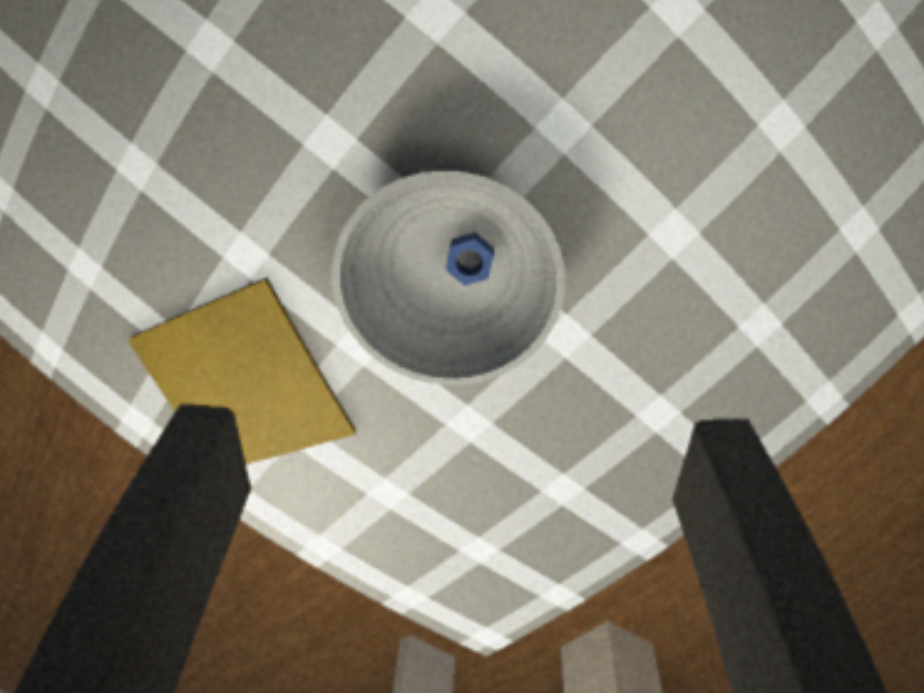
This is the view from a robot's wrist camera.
L/R of the bowl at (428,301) w.r.t. gripper	left
forward reach from fingertips to the tile at (247,371)	13.7 cm
the bowl depth along approach from the gripper tips	13.5 cm
the nut forward offset from fingertips along the tool axis	13.0 cm
the tile at (247,371) lateral side vs the fingertips	left
